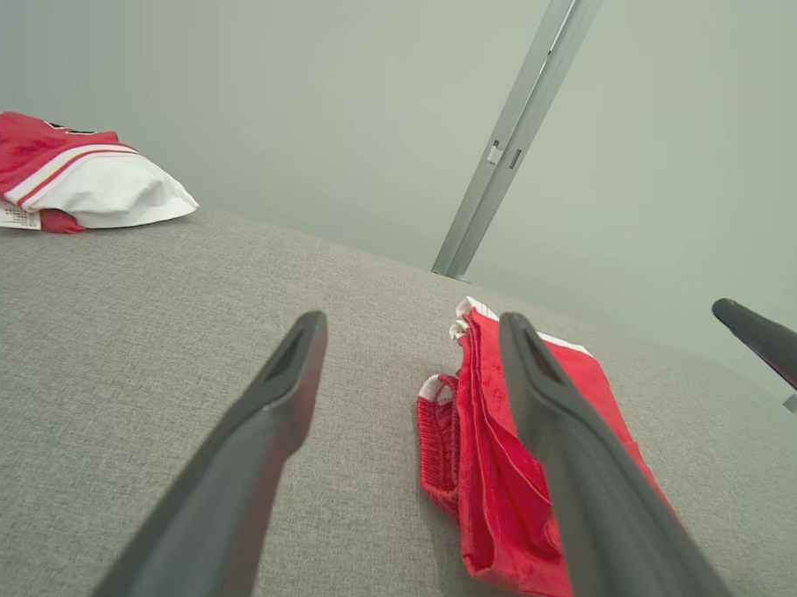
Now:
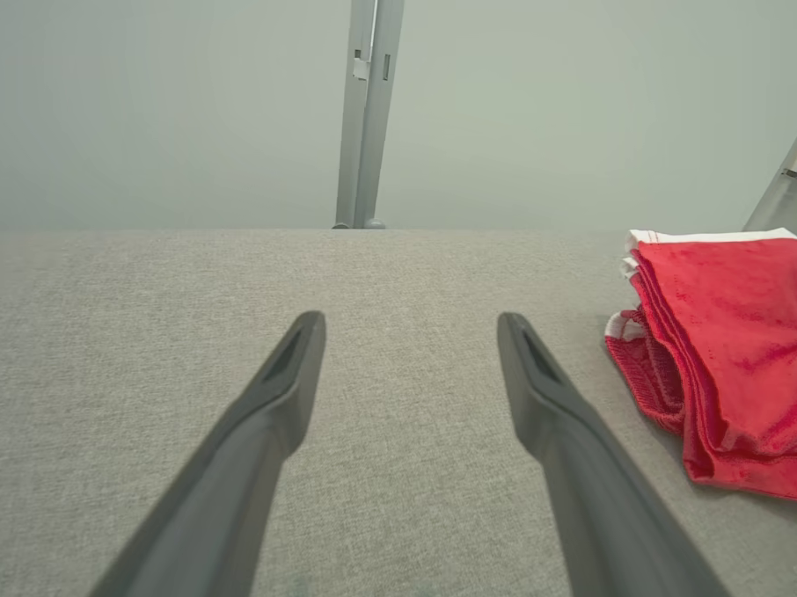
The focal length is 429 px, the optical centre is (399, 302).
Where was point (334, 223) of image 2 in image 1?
[431, 269]
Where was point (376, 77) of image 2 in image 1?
[503, 165]
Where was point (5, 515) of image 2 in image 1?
[240, 389]
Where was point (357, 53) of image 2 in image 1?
[496, 142]
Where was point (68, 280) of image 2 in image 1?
[268, 257]
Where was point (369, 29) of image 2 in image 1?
[511, 126]
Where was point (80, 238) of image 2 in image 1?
[271, 228]
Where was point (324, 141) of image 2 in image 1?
[446, 201]
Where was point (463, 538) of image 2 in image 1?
hidden
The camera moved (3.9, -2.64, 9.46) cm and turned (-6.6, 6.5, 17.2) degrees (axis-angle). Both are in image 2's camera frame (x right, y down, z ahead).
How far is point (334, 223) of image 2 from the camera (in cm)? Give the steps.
Same point in image 1: (431, 269)
Lens distortion: small
With the camera's turn undone = (431, 269) rotated by (6.6, -6.5, -17.2) degrees = (364, 219)
Parallax in x = 364 - 334 = 30 px
Pixels from centre = 364 - 399 = -35 px
Depth = (focal length * move right - pixels from centre * move ahead) / parallax = (429 * 3.9 - (-35) * 9.46) / 30 = (1673.1 - (-331.1)) / 30 = 2004.2 / 30 = 66.8 cm
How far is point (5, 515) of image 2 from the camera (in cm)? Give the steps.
Same point in image 1: (240, 389)
Lens distortion: too large to triangulate
Depth by eye ~ 14.8 cm
